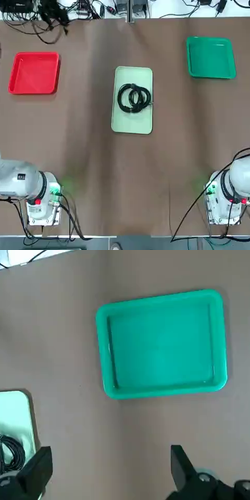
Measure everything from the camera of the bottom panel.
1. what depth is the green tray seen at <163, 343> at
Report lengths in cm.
56.8 cm
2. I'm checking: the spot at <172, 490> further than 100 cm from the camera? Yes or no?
no
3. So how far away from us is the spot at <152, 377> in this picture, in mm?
581 mm
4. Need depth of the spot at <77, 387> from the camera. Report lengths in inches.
24.2 in
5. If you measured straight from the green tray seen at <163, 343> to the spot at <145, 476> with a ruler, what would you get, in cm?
40.3 cm
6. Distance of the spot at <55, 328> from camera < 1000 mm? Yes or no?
yes
